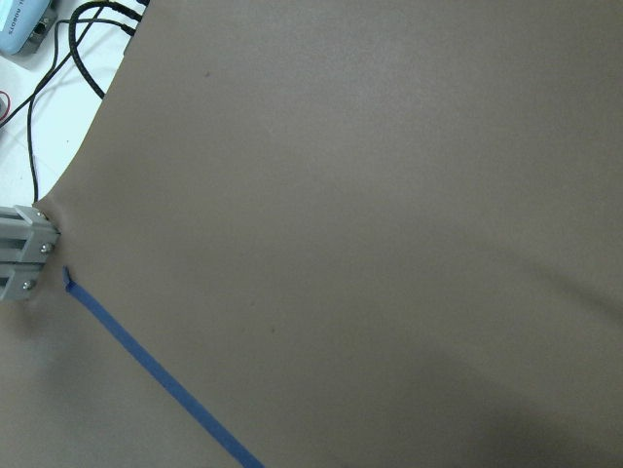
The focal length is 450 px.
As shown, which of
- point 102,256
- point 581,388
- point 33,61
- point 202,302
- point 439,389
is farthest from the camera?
point 33,61

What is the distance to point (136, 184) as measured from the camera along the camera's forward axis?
0.32m

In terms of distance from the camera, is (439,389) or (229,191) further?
(229,191)

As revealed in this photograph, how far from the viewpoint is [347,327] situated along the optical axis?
250 mm

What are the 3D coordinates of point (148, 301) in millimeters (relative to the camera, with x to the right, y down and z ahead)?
(-113, 47, 309)

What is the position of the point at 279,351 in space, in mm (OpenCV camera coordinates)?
(-19, 70, 267)

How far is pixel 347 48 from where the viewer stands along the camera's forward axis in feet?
0.87

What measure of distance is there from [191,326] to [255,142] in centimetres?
12.5

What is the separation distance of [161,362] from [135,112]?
0.18 m

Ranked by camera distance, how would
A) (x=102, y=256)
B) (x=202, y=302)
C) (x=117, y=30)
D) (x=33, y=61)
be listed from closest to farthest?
(x=202, y=302) → (x=102, y=256) → (x=117, y=30) → (x=33, y=61)

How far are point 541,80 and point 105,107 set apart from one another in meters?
0.30

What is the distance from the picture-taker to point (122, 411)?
0.31 metres

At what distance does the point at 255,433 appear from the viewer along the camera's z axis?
0.27 m

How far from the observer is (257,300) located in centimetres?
27.5

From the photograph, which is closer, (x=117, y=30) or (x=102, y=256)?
(x=102, y=256)

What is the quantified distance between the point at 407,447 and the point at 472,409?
0.04 metres

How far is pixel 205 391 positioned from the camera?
28.4cm

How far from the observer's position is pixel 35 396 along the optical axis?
34.6 cm

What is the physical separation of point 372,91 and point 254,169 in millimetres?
86

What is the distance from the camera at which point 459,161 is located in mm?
234

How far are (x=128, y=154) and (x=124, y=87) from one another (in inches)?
2.06

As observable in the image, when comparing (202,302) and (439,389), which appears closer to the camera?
(439,389)

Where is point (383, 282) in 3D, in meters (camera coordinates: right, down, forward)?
(0.038, 0.027, 0.244)
